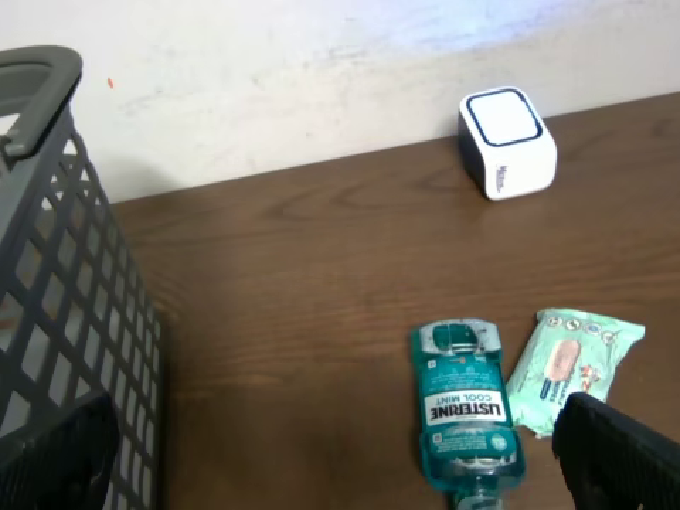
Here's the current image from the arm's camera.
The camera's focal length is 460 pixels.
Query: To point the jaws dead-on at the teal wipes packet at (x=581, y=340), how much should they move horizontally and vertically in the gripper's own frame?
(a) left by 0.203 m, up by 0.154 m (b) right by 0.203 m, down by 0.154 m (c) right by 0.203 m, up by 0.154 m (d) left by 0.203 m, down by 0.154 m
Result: (b)
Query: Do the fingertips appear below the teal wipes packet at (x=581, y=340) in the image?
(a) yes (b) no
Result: (a)
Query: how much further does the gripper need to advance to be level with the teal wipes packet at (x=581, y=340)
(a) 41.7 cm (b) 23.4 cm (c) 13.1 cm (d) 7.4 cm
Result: (b)
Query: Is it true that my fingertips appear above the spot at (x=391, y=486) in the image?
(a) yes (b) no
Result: (a)
